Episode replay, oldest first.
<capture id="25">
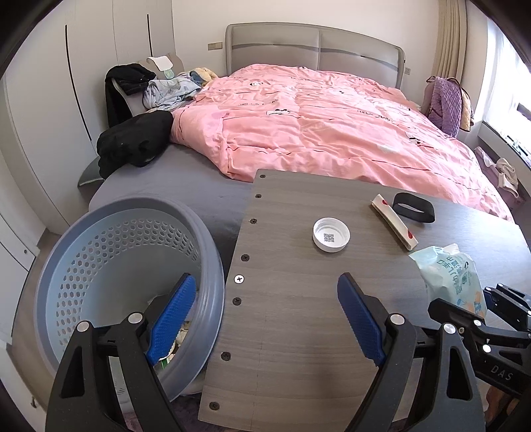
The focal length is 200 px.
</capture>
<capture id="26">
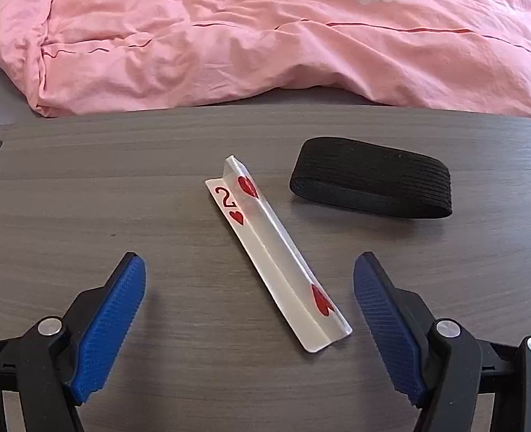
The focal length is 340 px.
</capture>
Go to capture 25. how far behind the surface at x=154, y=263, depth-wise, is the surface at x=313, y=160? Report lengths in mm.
roughly 175 millimeters
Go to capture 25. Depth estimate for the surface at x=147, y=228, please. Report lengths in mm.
roughly 261 millimeters
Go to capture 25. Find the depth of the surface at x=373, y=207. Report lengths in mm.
roughly 246 millimeters
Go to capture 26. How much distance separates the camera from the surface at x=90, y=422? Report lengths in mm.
roughly 103 millimeters
